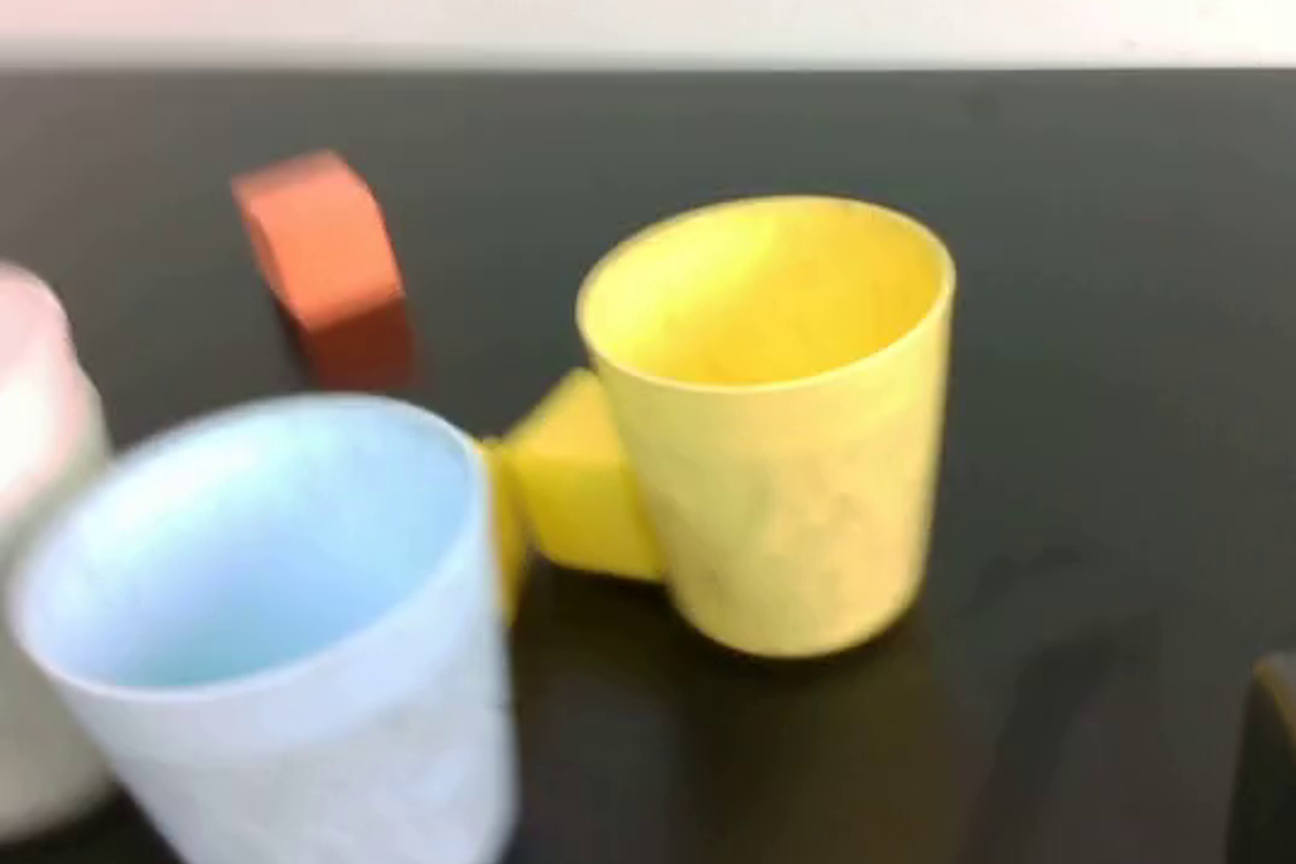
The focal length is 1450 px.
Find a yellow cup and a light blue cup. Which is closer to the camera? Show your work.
Yellow cup: at (768, 331), depth ≈ 33.6 cm
Light blue cup: at (259, 614), depth ≈ 27.7 cm
Comparison: 27.7 < 33.6
Closer to the camera: light blue cup
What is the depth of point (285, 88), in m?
0.60
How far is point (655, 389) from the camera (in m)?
0.27
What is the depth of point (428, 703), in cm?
23.6
